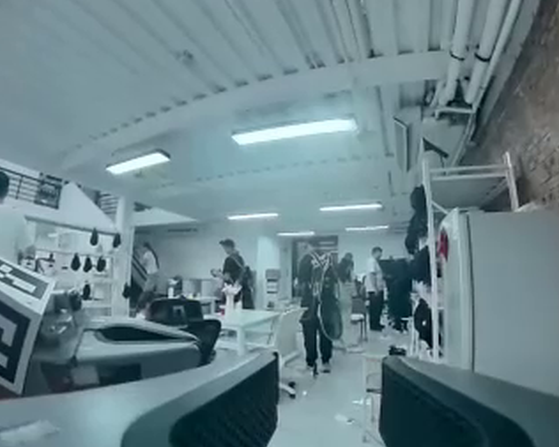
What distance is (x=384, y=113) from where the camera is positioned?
8.419 feet

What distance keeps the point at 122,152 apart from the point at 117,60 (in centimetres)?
168.8

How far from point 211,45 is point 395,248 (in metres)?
3.786

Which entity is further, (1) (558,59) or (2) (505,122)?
(2) (505,122)

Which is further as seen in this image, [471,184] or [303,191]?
[303,191]

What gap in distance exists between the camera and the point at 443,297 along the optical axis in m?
1.366

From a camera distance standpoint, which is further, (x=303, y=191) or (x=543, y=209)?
(x=303, y=191)

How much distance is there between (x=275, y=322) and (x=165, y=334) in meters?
2.422

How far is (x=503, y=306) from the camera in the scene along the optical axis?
84.0 centimetres

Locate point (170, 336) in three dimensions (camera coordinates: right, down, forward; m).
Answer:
(-0.099, 0.099, 0.226)

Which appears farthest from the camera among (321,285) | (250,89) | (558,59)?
(321,285)

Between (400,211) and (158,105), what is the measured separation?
3.649 metres

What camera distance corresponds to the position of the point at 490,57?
1.102 metres

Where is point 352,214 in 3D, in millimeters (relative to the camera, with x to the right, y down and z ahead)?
(1182, -148, 4205)

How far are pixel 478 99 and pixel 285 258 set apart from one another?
3.557 meters

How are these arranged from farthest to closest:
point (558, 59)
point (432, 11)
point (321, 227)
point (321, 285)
point (321, 227)
point (321, 285)
point (432, 11)
point (558, 59)

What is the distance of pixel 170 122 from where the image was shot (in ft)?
9.026

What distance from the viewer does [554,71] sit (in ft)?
2.459

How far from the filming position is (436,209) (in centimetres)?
149.9

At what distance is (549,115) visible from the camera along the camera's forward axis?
0.874m

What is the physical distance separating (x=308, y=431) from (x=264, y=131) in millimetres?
2550

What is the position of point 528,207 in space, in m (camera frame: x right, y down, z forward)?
(1.150, -0.082, 0.914)

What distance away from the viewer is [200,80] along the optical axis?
2312mm
